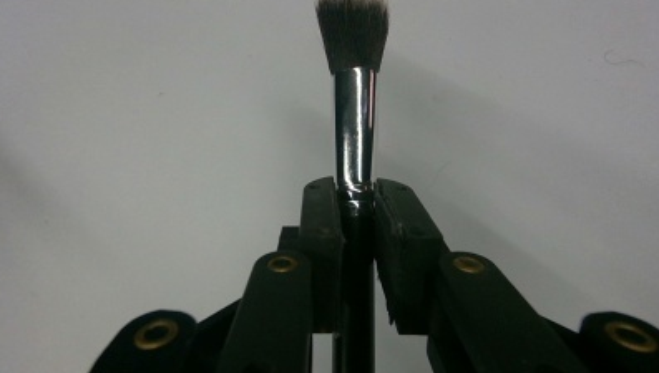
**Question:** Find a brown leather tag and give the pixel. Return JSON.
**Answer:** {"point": null}

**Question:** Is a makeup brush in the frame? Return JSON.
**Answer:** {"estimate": true}

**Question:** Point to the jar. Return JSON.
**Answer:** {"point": null}

